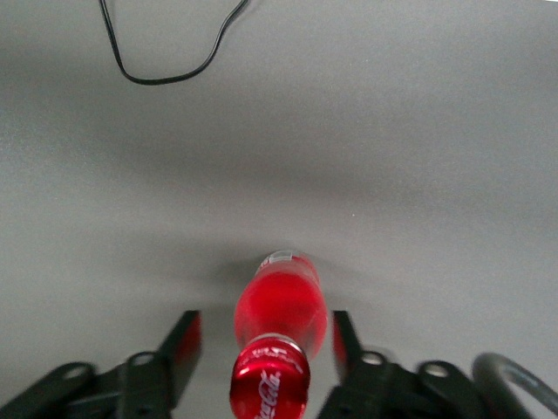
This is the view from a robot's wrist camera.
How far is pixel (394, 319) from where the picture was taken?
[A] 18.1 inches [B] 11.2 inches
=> B
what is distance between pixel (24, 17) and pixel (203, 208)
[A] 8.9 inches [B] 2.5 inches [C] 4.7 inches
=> A
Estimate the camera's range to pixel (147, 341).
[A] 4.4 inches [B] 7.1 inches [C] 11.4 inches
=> C
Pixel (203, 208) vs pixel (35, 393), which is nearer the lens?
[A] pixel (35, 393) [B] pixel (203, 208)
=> A
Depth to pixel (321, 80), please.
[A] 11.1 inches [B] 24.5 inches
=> A
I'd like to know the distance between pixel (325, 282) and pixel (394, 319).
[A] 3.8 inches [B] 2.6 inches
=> B
